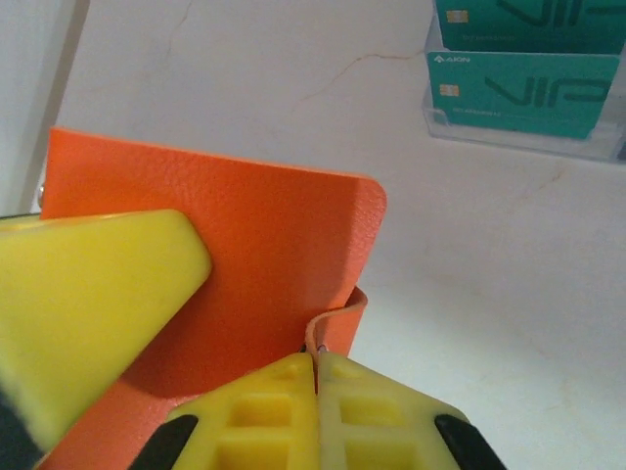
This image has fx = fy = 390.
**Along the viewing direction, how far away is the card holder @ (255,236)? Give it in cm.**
9 centimetres

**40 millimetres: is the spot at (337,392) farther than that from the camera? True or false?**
true

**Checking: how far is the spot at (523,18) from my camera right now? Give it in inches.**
7 inches

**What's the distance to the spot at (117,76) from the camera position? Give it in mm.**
433 millimetres

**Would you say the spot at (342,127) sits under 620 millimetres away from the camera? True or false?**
true

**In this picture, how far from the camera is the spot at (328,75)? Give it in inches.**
12 inches

